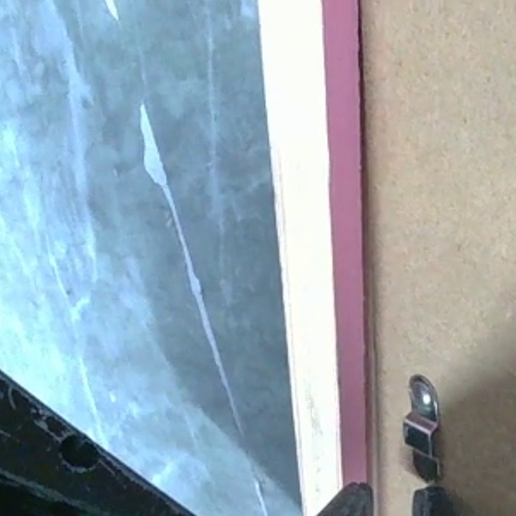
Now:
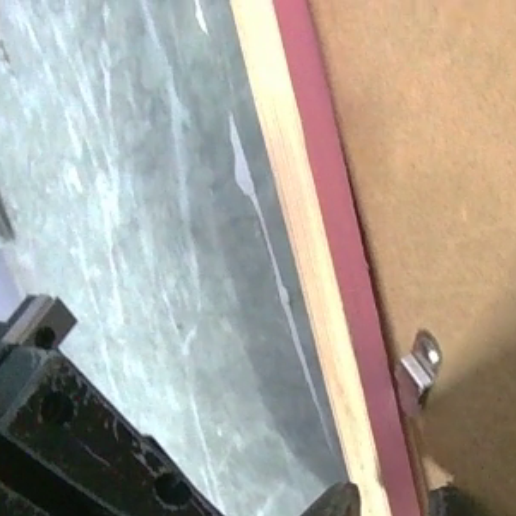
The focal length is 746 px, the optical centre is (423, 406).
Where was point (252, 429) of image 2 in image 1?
[152, 400]
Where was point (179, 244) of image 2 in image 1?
[72, 213]
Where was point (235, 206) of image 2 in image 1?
[143, 192]
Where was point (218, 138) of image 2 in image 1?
[126, 122]
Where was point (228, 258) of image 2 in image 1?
[132, 238]
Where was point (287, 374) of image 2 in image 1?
[195, 356]
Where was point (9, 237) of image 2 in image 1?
out of view
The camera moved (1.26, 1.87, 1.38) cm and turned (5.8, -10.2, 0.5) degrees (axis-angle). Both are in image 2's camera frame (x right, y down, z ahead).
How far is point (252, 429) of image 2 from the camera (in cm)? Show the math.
In image 1: (152, 400)
Lens distortion: small
With the camera's turn undone = (152, 400) rotated by (-5.8, 10.2, -0.5) degrees = (294, 476)
Disparity in y = 476 - 429 = 47 px
Pixels from centre = 476 - 406 = 70 px
Depth = (focal length * move down - pixels from centre * move ahead) / disparity = (746 * 1.87 - 70 * 1.38) / 47 = (1395.02 - 96.6) / 47 = 1298.42 / 47 = 27.6 cm
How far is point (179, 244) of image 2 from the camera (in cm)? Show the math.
In image 1: (72, 213)
Lens distortion: small
With the camera's turn undone = (72, 213) rotated by (-5.8, 10.2, -0.5) degrees = (227, 304)
Disparity in y = 304 - 244 = 60 px
Pixels from centre = 304 - 406 = -102 px
Depth = (focal length * move down - pixels from centre * move ahead) / disparity = (746 * 1.87 - (-102) * 1.38) / 60 = (1395.02 - (-140.76)) / 60 = 1535.78 / 60 = 25.6 cm
